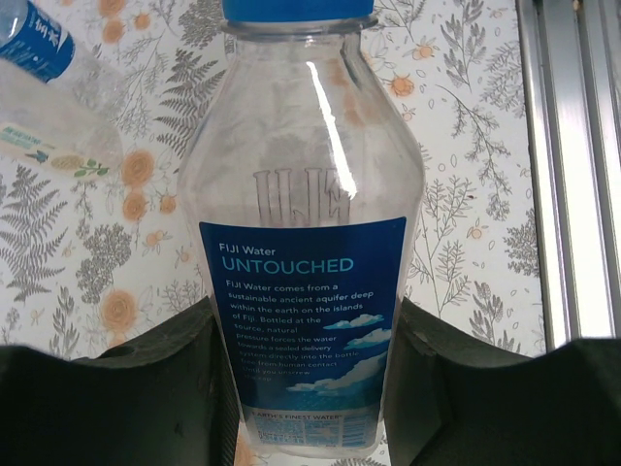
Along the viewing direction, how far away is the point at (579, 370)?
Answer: 3 cm.
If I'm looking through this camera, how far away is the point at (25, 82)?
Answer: 31 cm.
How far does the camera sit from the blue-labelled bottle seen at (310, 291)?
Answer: 8 cm.
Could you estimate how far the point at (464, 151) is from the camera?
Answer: 32 cm.
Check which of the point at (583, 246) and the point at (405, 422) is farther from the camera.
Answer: The point at (583, 246).
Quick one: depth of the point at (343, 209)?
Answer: 7 cm.
